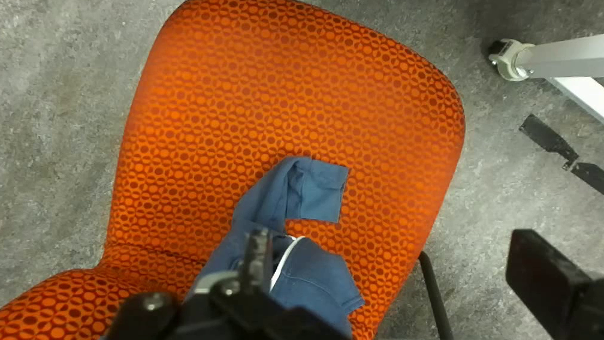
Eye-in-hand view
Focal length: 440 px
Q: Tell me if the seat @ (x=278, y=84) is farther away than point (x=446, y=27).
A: No
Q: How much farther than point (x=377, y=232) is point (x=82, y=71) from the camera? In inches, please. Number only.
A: 19.3
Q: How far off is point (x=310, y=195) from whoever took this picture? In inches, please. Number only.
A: 27.0
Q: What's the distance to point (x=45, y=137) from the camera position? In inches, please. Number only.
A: 47.2
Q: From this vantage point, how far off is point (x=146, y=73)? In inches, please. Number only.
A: 27.3
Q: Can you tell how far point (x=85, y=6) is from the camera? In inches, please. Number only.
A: 44.5
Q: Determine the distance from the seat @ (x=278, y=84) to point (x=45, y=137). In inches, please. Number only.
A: 33.3
